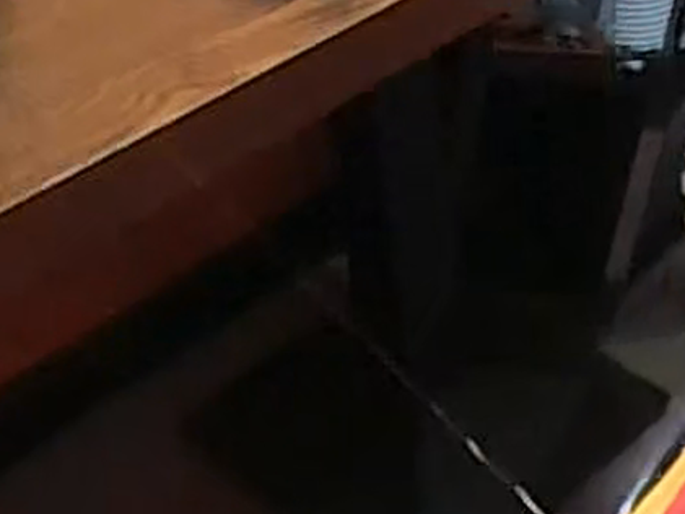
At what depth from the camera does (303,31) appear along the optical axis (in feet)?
1.804

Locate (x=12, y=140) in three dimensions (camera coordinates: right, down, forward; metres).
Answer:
(-0.144, -0.051, 0.507)

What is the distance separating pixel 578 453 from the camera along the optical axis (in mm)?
1182

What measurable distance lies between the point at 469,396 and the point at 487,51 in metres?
0.343

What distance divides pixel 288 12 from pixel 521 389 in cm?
70.0

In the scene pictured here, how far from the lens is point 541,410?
1184mm

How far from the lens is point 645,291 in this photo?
4.379ft

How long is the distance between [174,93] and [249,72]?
3.4cm

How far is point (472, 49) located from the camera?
1.122 m

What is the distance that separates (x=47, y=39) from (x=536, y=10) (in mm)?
827

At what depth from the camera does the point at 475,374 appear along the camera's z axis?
118.0cm

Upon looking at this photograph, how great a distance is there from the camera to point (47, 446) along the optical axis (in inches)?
52.55

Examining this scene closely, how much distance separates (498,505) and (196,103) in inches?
31.71

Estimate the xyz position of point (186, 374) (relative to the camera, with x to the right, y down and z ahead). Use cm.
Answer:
(-18.5, 14.0, 138.7)

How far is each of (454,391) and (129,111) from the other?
0.721 m

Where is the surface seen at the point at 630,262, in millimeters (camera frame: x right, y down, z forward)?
(329, 6, 1332)

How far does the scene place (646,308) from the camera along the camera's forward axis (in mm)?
1340
